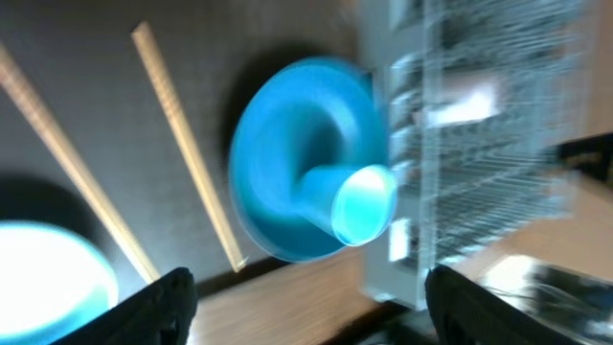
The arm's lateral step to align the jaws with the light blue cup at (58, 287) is 8 inches to the left.
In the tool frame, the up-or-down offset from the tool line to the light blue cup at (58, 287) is 4 inches down.
